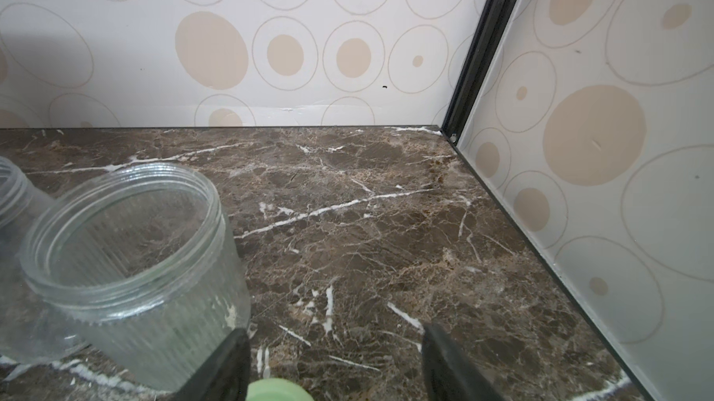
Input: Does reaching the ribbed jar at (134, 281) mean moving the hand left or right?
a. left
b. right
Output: a.
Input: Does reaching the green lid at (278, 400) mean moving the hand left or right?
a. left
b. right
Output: a.
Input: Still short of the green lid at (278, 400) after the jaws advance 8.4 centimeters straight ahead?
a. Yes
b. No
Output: b.
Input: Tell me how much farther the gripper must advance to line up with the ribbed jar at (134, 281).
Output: 14 millimeters
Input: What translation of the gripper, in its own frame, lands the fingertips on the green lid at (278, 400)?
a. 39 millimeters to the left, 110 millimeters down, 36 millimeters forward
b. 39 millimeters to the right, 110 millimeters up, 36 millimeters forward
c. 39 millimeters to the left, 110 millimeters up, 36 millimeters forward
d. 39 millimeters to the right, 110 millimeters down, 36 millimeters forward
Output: a.
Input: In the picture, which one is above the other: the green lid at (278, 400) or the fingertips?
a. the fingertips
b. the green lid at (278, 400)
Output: a.
